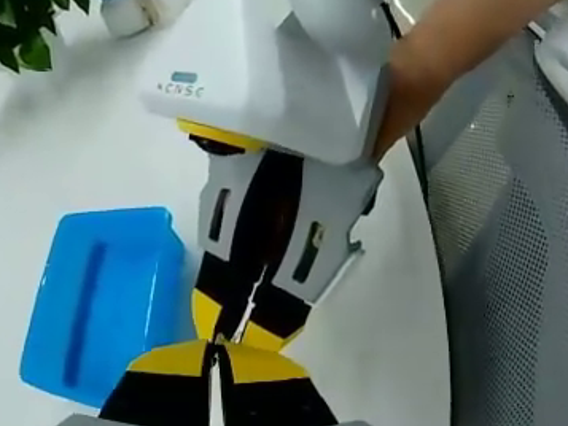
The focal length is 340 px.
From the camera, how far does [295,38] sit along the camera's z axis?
3.21 inches

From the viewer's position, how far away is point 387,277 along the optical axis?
26.9 cm

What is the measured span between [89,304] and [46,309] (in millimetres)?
47

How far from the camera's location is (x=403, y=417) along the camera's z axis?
20.9 centimetres

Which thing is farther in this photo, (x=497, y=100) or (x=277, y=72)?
(x=497, y=100)

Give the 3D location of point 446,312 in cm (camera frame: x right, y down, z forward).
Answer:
(14.4, 8.8, 26.3)

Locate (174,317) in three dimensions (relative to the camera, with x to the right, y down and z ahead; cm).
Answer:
(-8.9, 9.0, 26.3)

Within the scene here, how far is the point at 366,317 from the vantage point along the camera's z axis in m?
0.254

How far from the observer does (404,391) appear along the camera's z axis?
0.219 meters

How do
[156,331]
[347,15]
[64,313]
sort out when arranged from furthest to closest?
1. [64,313]
2. [156,331]
3. [347,15]

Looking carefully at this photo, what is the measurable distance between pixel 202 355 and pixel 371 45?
10.6cm

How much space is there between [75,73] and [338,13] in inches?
25.88

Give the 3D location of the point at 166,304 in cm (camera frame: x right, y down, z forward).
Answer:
(-9.0, 7.4, 24.9)

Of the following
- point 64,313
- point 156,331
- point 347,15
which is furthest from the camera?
point 64,313

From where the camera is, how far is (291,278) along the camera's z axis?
0.150 metres

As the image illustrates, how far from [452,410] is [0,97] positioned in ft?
3.219

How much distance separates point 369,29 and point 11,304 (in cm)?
42.0

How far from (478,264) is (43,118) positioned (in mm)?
655

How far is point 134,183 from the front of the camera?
35.4 centimetres

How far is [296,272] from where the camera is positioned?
148 millimetres

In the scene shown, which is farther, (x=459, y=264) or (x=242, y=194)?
(x=459, y=264)

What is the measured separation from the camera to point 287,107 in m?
0.082

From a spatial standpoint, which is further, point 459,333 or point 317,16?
point 459,333
